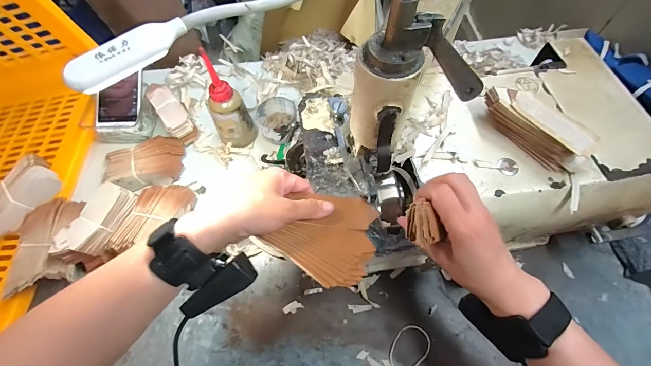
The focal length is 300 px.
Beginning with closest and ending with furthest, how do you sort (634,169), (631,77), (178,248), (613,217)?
(178,248) → (634,169) → (613,217) → (631,77)

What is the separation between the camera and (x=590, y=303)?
408 millimetres

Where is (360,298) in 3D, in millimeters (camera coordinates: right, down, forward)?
(50, 165, 423)

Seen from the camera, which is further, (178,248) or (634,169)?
(634,169)

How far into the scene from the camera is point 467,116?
390mm

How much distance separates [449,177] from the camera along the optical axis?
288 mm

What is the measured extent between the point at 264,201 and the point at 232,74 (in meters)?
0.441

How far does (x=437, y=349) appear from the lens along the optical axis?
1.290 feet

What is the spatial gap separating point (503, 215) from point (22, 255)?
614mm

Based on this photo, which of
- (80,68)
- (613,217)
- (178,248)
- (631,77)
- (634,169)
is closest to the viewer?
(80,68)

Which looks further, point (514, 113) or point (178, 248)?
point (514, 113)

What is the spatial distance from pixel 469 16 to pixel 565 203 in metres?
0.905

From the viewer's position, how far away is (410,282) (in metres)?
0.431

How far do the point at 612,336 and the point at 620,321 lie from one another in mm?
24

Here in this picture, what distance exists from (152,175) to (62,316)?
297 millimetres

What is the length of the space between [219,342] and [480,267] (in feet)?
1.125

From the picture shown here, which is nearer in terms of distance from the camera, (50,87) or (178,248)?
(178,248)

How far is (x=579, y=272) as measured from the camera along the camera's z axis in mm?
427

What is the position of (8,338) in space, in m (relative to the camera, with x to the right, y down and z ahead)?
(-0.229, 0.112, 0.214)

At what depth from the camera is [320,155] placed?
0.371 metres

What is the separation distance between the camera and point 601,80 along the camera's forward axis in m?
0.414

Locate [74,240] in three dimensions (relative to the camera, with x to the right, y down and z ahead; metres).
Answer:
(-0.333, 0.077, 0.393)

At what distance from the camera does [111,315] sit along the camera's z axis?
22.8 centimetres
